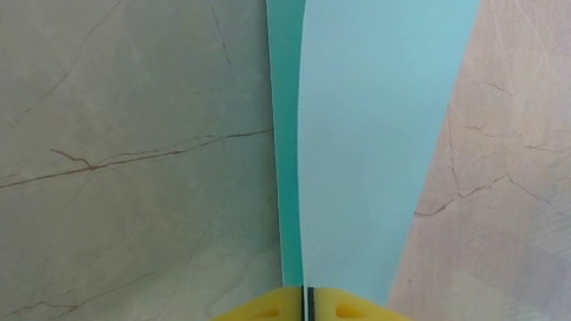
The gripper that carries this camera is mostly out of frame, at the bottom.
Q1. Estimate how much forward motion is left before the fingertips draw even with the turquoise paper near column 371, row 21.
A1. About 2.2 inches along the axis.

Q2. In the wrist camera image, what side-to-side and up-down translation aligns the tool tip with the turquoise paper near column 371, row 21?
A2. Slide 0.7 inches to the right and 1.8 inches up.

